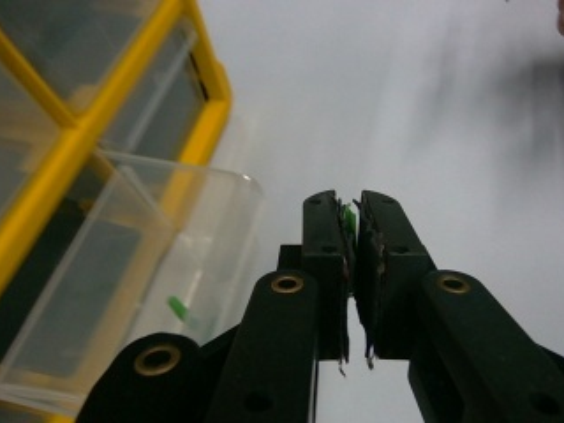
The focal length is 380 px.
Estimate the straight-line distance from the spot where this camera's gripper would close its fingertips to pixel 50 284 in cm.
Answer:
13.9

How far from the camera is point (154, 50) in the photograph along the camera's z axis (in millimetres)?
240

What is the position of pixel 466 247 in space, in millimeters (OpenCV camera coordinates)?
(131, 26, 263)

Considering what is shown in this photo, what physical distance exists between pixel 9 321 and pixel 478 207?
11.50 inches

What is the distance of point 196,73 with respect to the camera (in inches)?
12.14

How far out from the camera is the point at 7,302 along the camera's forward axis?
0.181m

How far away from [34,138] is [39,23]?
0.049 metres

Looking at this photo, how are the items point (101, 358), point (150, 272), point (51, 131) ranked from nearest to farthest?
point (51, 131) → point (101, 358) → point (150, 272)

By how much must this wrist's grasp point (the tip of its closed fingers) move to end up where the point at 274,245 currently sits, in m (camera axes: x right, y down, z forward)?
(-0.024, 0.018, 0.171)

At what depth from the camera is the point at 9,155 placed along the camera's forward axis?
0.172 meters

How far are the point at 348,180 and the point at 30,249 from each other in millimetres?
211

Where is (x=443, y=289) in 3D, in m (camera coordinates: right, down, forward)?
(0.030, 0.015, 0.069)

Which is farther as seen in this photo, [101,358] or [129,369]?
[101,358]

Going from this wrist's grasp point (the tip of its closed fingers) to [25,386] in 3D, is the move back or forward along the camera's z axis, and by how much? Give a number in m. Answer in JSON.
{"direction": "forward", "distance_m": 0.053}

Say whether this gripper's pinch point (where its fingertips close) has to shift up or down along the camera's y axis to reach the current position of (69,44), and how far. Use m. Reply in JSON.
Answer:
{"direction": "up", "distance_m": 0.087}

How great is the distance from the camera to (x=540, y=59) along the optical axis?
344mm

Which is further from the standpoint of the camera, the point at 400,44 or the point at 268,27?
the point at 268,27

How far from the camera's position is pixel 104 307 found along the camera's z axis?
8.73 inches

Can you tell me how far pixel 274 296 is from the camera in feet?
0.231

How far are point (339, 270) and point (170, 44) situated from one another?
0.227 meters

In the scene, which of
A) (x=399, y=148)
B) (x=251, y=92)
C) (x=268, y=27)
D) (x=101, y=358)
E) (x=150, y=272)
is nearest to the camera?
(x=101, y=358)

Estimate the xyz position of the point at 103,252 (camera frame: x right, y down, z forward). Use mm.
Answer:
(-94, 22, 209)

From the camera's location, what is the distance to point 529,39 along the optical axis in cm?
35.8

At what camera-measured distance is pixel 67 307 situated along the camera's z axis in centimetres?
18.9

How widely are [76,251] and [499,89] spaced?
353 millimetres

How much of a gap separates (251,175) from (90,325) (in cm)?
16.0
